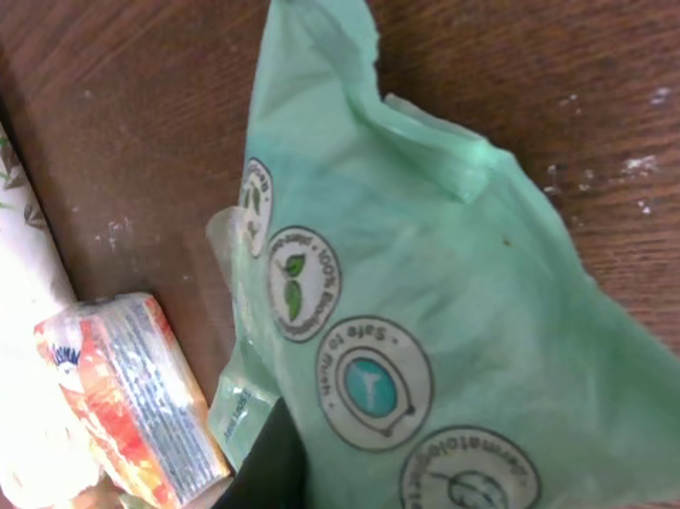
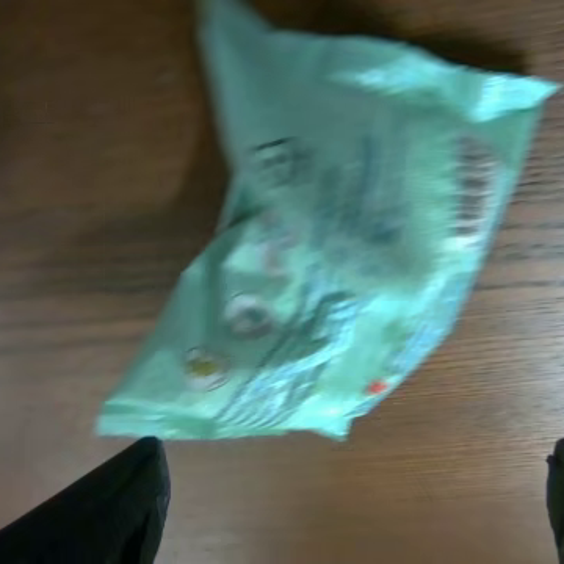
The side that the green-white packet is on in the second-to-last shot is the right.
